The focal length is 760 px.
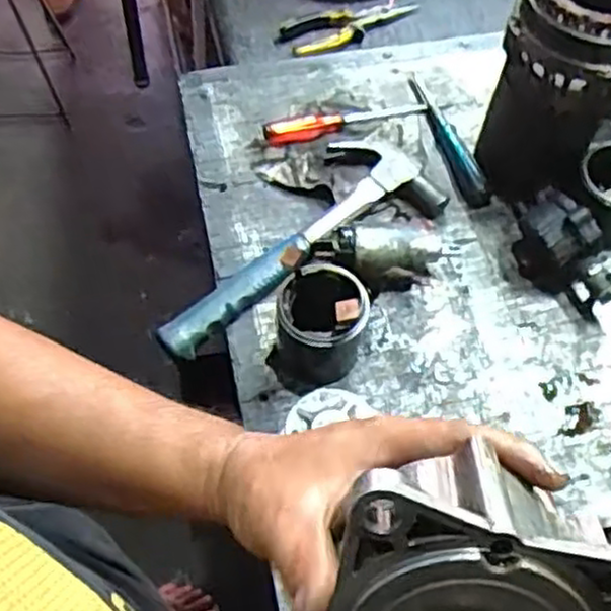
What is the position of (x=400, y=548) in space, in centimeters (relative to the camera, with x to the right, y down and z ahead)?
(3.5, 9.1, 28.1)

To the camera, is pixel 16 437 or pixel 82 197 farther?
pixel 82 197

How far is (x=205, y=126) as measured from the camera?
0.858m

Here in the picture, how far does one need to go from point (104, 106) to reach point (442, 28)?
1.115 meters

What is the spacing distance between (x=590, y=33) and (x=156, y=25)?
71.74 inches

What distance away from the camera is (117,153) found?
6.179 ft

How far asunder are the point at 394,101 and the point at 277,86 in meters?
0.139

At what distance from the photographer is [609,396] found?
0.710 m

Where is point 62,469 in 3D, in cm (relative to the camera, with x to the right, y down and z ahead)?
(-13.4, 9.1, 41.7)

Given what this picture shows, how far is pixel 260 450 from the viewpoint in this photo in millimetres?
382

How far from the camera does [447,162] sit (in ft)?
2.802

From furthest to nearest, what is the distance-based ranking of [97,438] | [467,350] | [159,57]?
[159,57]
[467,350]
[97,438]

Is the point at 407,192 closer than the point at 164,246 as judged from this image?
Yes

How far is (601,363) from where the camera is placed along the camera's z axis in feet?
2.393

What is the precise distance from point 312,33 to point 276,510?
76.6 cm

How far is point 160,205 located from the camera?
1.849 meters

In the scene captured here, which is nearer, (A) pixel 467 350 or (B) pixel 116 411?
(B) pixel 116 411

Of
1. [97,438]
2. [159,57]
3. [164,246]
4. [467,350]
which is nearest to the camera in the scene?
[97,438]

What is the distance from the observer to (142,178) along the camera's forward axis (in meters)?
1.877

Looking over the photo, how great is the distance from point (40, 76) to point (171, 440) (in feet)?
5.714

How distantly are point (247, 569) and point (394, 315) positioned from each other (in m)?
0.831

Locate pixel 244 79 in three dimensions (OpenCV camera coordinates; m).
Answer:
(-0.072, -0.268, 0.900)

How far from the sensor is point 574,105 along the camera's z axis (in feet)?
2.293
